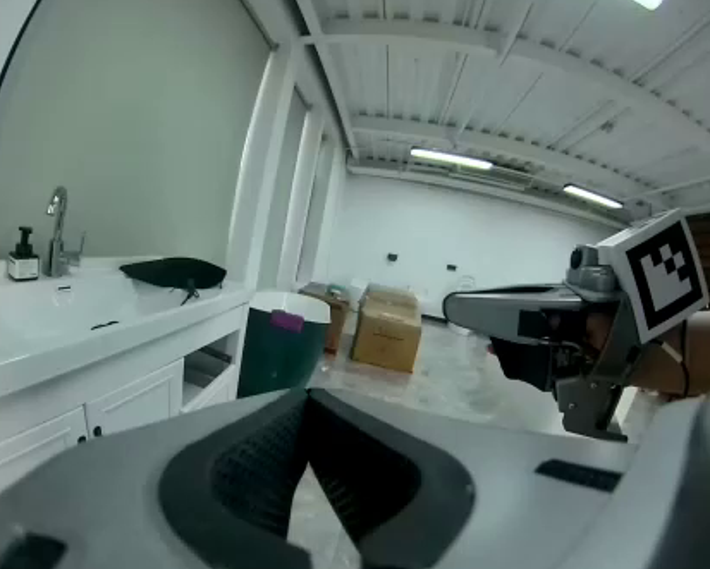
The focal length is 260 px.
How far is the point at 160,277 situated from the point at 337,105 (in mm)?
2915

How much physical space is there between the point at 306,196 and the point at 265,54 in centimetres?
147.9

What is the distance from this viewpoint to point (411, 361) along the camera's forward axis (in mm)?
2524

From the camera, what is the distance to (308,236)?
3557 mm

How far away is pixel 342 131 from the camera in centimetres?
358.9

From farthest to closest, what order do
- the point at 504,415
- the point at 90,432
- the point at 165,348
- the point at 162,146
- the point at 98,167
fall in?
1. the point at 504,415
2. the point at 162,146
3. the point at 98,167
4. the point at 165,348
5. the point at 90,432

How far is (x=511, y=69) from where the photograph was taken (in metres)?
1.822

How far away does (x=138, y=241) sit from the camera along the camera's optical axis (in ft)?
3.014

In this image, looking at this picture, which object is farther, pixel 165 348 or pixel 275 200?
pixel 275 200

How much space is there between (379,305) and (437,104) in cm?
245.8

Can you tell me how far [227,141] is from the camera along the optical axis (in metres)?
1.412

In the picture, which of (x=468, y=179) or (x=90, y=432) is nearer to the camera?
(x=90, y=432)

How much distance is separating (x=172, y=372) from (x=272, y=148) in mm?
1719

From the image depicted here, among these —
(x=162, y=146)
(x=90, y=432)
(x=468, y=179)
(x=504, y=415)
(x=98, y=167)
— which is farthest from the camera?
(x=468, y=179)

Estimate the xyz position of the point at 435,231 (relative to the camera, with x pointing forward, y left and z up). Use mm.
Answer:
(4719, -1493, 954)

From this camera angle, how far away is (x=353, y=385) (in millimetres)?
2134

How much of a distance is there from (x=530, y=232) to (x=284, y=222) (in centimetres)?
458.5

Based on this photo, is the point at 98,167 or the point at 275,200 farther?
the point at 275,200

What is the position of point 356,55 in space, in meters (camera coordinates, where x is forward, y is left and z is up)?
(2.010, -0.112, 2.198)

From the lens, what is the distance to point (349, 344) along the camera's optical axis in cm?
298.1

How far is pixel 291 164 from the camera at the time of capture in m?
2.491

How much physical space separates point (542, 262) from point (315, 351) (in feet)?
16.884

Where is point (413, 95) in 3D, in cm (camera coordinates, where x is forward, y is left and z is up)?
(260.1, -75.7, 215.2)
